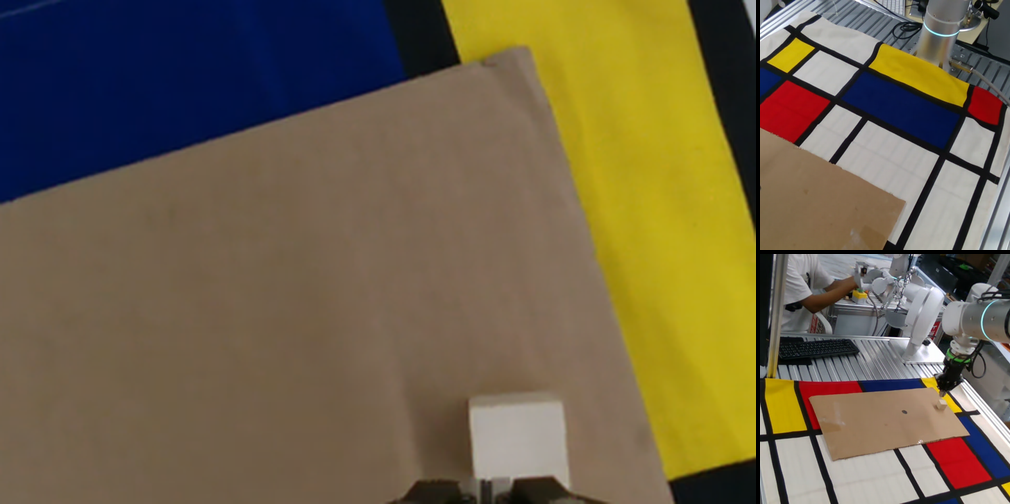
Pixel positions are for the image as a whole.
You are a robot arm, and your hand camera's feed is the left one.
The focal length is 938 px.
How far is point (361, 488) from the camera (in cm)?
32.9
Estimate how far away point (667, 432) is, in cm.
33.3
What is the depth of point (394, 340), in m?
0.330
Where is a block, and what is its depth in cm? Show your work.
Position in the image: (515, 440)
Edge pixels: (471, 439), (565, 439)
Size in pixels = 565 - 471 = 94 px
Real size ~ 3.0 cm
Distance from the camera = focal length * real size / size in pixels = 938 * 3.0 / 94 = 29.9 cm
